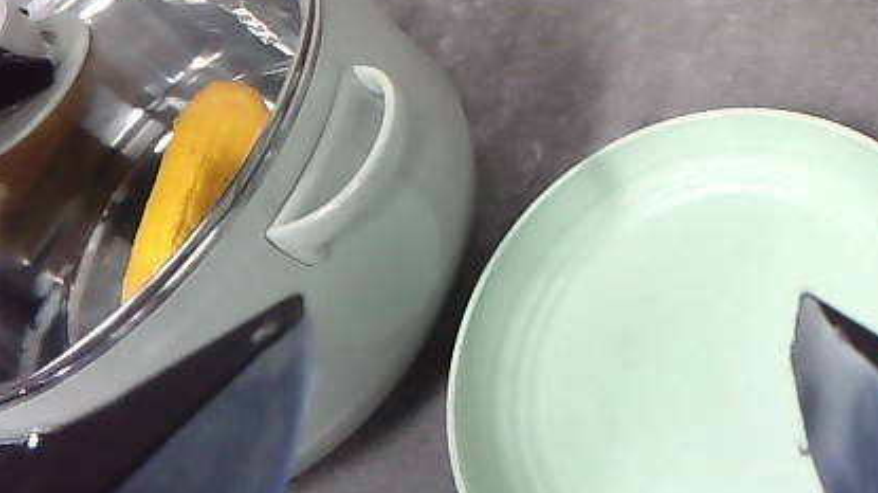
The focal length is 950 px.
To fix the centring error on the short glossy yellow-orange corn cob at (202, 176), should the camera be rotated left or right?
Left
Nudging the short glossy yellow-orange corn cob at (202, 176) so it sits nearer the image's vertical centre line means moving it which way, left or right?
Right
